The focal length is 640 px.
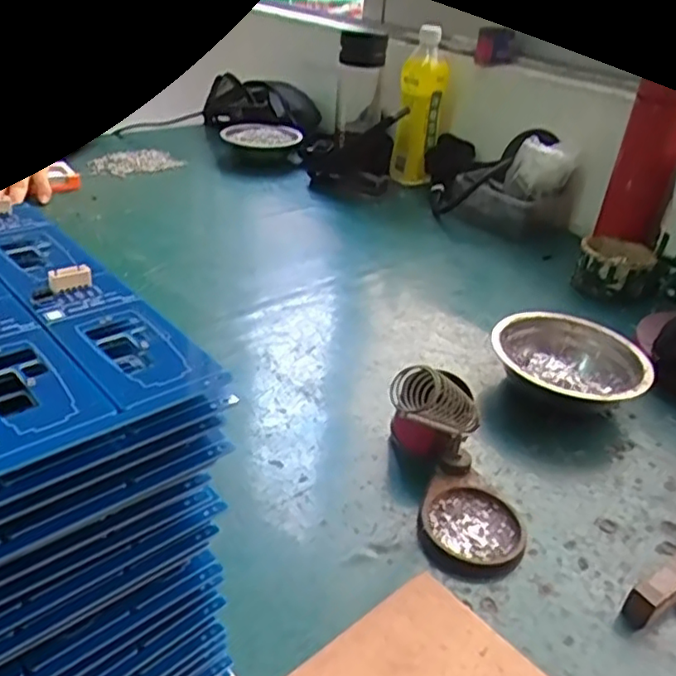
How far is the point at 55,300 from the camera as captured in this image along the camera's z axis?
0.850 ft

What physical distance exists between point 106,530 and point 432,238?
64.6cm

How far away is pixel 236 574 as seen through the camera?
0.365 metres

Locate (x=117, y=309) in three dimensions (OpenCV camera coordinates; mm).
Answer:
(-89, -11, 258)

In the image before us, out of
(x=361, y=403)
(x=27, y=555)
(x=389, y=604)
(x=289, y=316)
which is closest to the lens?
(x=27, y=555)

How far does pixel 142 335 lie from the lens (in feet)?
0.804

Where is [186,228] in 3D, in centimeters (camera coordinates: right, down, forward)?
(-17.9, -13.0, 76.1)

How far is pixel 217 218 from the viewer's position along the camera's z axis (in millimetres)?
797

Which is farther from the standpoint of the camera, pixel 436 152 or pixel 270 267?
pixel 436 152

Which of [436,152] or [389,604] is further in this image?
[436,152]

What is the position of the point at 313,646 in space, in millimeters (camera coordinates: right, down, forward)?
(-13, 165, 344)

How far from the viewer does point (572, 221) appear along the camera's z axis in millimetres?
824

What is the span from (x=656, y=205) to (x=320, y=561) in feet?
1.769

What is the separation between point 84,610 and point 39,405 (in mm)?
92

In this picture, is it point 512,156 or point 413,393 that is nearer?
point 413,393

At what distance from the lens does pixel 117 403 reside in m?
0.212

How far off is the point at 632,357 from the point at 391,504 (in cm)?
25.2

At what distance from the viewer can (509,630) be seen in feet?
1.172

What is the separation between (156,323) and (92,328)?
0.077 feet

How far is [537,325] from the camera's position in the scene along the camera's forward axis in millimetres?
566

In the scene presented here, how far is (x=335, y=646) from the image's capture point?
0.340m

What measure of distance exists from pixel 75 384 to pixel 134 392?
0.064 feet

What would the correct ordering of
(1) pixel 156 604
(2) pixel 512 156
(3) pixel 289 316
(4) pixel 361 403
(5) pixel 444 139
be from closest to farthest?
(1) pixel 156 604, (4) pixel 361 403, (3) pixel 289 316, (2) pixel 512 156, (5) pixel 444 139
